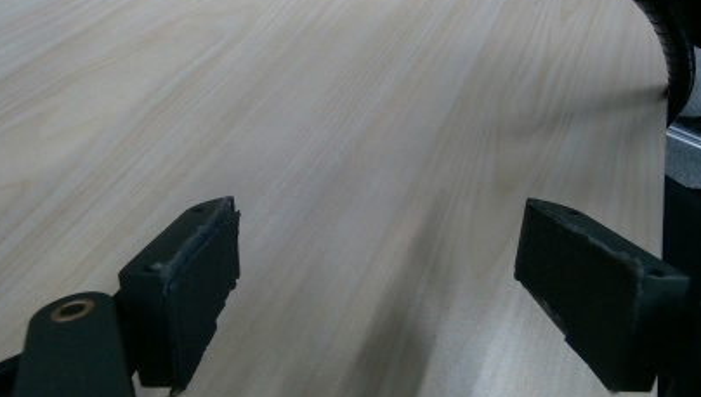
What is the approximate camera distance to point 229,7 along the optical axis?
0.211 m

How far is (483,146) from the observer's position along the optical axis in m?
0.178

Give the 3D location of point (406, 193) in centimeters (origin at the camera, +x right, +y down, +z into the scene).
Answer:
(2.4, -0.2, 16.0)

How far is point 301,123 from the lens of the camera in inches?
6.79

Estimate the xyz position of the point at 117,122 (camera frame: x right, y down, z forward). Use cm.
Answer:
(-10.2, -3.3, 16.2)

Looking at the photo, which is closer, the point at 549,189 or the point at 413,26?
the point at 549,189

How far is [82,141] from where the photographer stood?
155 millimetres

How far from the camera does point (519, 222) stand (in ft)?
0.520

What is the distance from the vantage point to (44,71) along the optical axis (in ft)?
0.563

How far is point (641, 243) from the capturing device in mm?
160

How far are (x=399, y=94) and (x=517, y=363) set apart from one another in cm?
12.9

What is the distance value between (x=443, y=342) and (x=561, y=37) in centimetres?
20.6

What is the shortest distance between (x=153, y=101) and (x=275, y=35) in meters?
0.074

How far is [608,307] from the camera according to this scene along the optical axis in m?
0.068

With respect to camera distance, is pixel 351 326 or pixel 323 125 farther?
pixel 323 125

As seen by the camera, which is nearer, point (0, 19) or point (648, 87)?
point (0, 19)

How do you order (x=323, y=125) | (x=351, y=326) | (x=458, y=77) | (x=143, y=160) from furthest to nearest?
(x=458, y=77) → (x=323, y=125) → (x=143, y=160) → (x=351, y=326)

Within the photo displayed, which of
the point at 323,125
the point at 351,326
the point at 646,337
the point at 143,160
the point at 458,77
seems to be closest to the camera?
the point at 646,337

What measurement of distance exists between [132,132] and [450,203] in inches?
5.47

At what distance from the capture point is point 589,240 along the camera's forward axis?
0.073 metres

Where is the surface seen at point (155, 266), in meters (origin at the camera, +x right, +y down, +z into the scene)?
(-0.033, 0.012, 0.064)

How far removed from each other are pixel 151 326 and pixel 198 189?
9.3 cm
